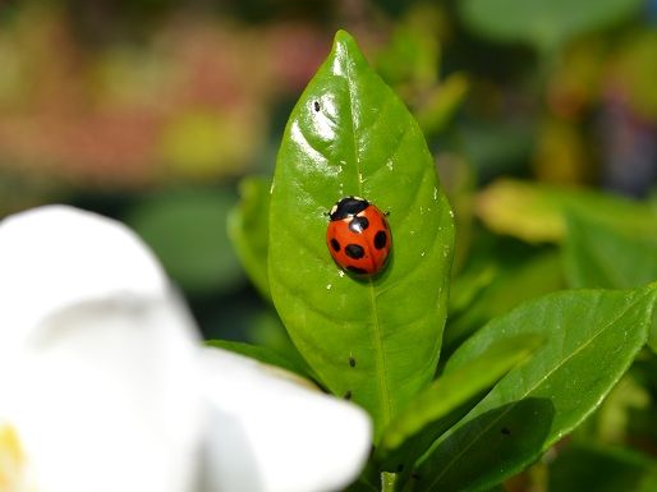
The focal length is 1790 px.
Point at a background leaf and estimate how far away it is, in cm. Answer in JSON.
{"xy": [303, 272], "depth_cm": 16.1}
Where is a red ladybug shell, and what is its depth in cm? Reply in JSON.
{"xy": [358, 237], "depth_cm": 15.2}
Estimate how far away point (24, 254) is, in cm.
14.1
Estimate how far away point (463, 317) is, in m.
0.199
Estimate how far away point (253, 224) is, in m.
0.208
